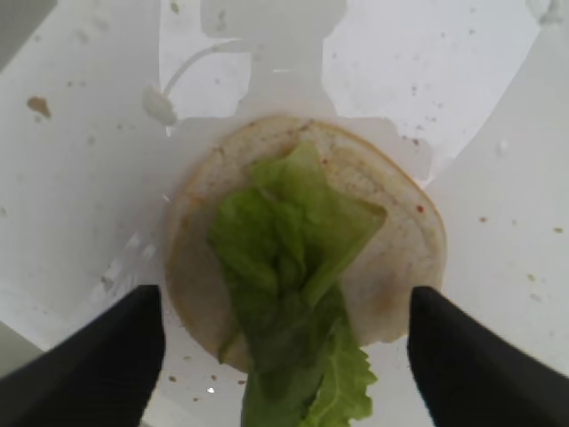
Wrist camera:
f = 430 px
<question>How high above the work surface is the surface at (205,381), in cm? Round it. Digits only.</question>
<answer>0</answer>
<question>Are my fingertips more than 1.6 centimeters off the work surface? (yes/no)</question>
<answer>Yes</answer>
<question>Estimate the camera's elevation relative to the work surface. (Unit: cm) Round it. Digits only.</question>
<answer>13</answer>
